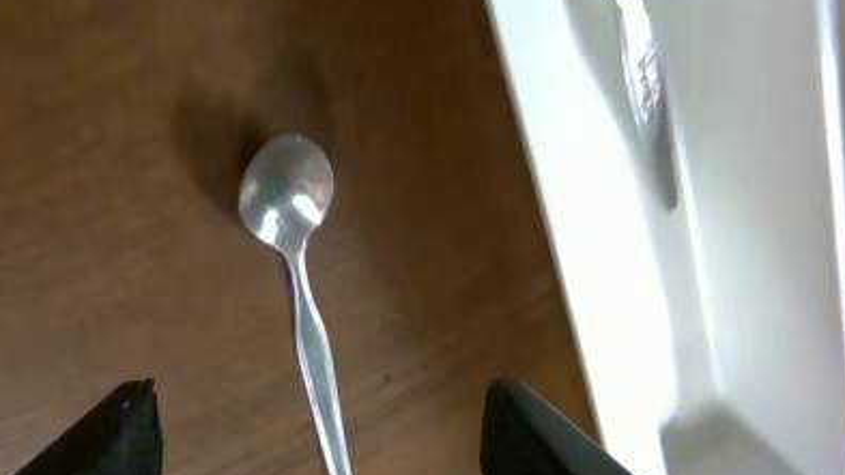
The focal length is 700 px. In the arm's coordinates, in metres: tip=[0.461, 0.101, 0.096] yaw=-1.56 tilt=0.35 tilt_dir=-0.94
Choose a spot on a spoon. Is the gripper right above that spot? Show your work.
Spoon: pixel (289, 177)
Where the gripper would land: (214, 196)
Error right in the picture: about 0.020 m
Error up in the picture: about 0.005 m
Picture right, in the arm's axes = (cos(yaw), sin(yaw)) = (cos(-1.56), sin(-1.56)) = (0.011, -1.000)
Picture up, in the arm's axes = (-sin(yaw), cos(yaw)) = (1.000, 0.011)
Move = error right * picture right + error up * picture up = 0.020 * (0.011, -1.000) + 0.005 * (1.000, 0.011) = (0.005, -0.020) m
Target = tip + move = (0.461, 0.101) + (0.005, -0.020) = (0.466, 0.081) m
Length of the move = sqrt(0.005^2 + (-0.020)^2) = 0.021 m
Lined up (within 0.02 m)? 0.021 >= 0.02, so no
